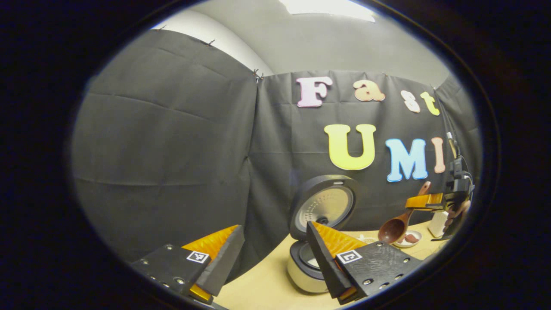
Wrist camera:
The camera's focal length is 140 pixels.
Between point x=242, y=86 and point x=367, y=186, the one lying at greater depth is point x=242, y=86.
Between point x=358, y=155 and point x=275, y=223, the one lying at greater depth is point x=275, y=223.
Point x=323, y=171 appears at a camera distance of 80.5 cm.
